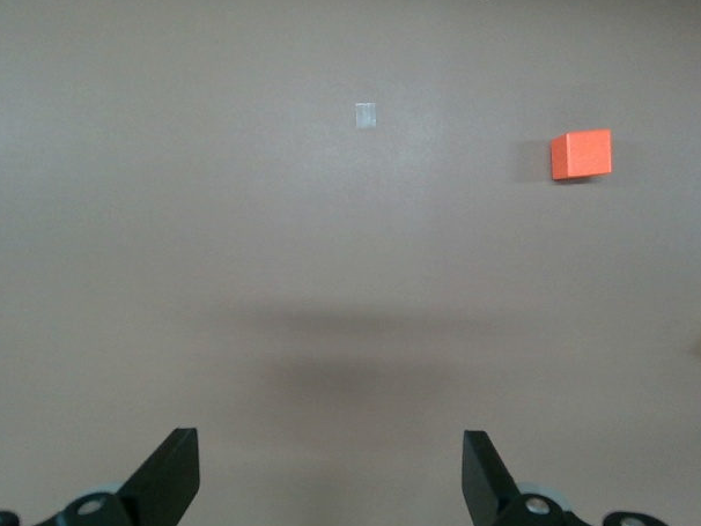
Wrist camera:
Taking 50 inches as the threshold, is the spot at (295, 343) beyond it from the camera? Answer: no
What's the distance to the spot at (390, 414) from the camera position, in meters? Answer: 0.59 meters
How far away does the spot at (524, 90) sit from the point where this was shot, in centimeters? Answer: 54 centimeters
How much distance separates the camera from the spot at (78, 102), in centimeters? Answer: 57 centimeters
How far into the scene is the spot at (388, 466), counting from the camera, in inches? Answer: 24 inches
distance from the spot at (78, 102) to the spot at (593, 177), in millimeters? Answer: 652 millimeters
